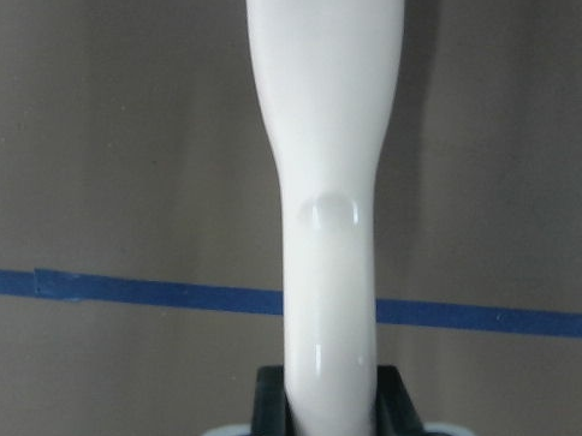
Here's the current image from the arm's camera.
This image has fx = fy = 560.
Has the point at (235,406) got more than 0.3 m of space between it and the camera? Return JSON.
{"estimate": false}
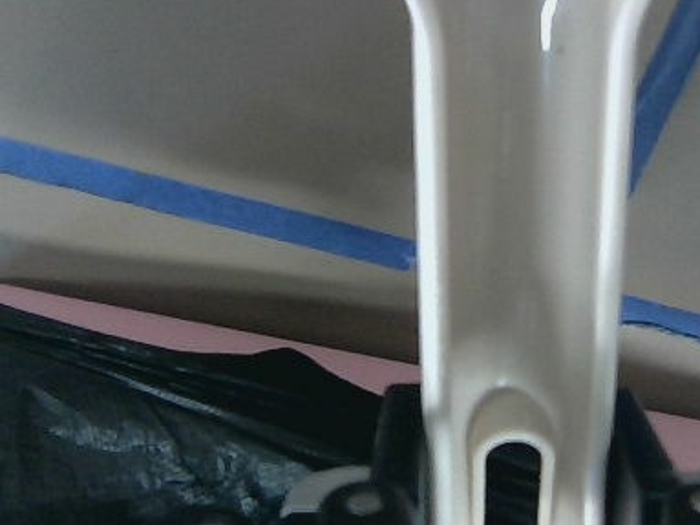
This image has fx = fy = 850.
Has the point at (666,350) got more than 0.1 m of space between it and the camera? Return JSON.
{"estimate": true}
